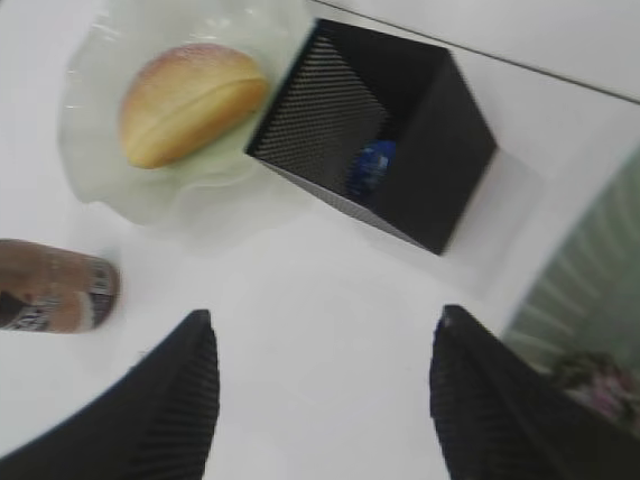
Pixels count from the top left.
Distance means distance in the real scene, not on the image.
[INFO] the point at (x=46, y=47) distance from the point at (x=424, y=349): 48.6 centimetres.
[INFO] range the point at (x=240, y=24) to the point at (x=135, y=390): 38.7 centimetres.
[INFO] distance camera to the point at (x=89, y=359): 41.6 centimetres.
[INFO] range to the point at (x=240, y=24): 42.1 centimetres.
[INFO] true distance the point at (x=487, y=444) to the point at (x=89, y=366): 38.5 centimetres.
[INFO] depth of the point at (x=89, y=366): 41.5 centimetres.
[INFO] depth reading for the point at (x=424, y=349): 30.1 centimetres.
